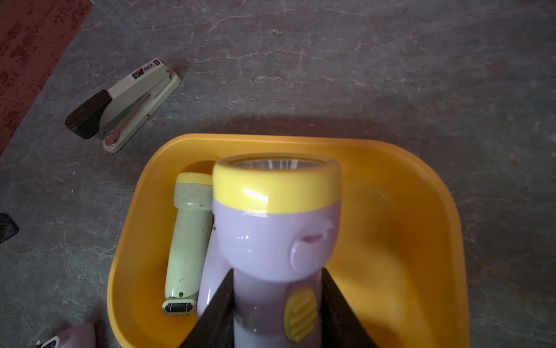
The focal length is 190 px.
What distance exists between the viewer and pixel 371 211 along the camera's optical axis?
17.8cm

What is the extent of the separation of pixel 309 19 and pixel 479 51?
190 mm

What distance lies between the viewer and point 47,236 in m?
0.291

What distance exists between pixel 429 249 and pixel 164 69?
350mm

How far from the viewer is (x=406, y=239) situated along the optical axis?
0.157 m

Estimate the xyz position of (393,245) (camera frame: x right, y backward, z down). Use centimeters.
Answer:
(10.1, -16.6, 6.0)

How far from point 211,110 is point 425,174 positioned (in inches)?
9.75

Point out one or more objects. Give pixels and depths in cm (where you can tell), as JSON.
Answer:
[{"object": "stapler", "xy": [126, 102], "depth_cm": 27.0}, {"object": "lilac flashlight", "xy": [270, 240]}]

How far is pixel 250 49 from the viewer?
0.280 meters

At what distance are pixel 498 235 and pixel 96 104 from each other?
0.440m

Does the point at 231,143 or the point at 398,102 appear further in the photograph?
the point at 398,102

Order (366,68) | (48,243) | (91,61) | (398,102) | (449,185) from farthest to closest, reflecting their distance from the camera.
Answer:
(91,61)
(48,243)
(366,68)
(398,102)
(449,185)

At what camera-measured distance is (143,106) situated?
0.293 metres

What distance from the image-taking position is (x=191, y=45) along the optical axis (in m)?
0.318

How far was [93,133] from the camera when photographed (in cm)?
26.5

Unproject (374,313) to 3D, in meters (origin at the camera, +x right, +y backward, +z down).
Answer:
(0.082, -0.158, 0.108)

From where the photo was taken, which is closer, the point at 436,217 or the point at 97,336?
the point at 436,217

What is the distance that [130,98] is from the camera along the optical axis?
27.1 centimetres
